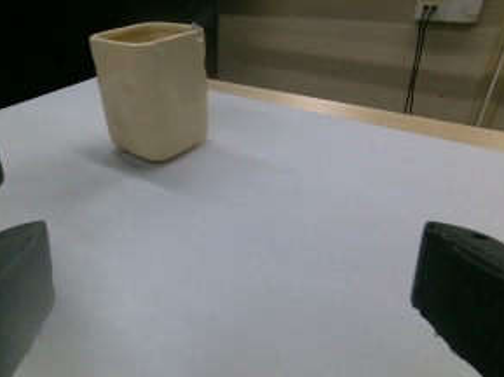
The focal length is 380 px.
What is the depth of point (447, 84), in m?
1.24
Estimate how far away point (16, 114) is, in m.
0.51
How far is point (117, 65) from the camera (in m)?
0.31
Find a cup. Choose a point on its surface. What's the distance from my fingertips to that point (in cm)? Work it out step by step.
Where the fingertips would meet: pixel (228, 231), depth ~ 11.2 cm
Cup: pixel (149, 54), depth ~ 29.9 cm
Forward = object depth - fingertip depth = 29.9 - 11.2 = 18.7 cm
Right of the fingertips ~ -4.8 cm
Down from the fingertips ~ -12.8 cm
Total distance = sqrt(forward**2 + right**2 + down**2) = sqrt(18.7**2 + (-4.8)**2 + (-12.8)**2) = 23.2 cm
